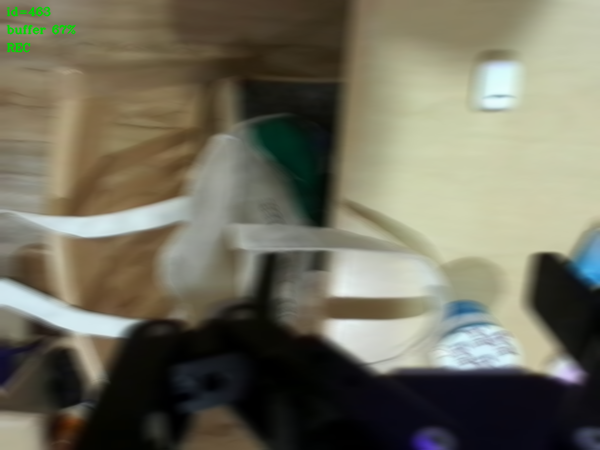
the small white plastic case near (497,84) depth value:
50.4 centimetres
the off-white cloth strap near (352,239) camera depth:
59.1 centimetres
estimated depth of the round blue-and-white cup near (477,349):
56.4 centimetres
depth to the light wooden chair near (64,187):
52.6 centimetres
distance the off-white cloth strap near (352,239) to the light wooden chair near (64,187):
34.2 centimetres
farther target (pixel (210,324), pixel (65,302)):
pixel (65,302)
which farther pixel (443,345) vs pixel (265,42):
pixel (265,42)
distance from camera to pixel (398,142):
55.5 centimetres
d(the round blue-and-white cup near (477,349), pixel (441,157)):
24.4 centimetres
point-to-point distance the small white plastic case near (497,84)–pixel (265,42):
95.2 centimetres
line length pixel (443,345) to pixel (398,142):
26.9 centimetres
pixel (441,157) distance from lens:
55.8 centimetres
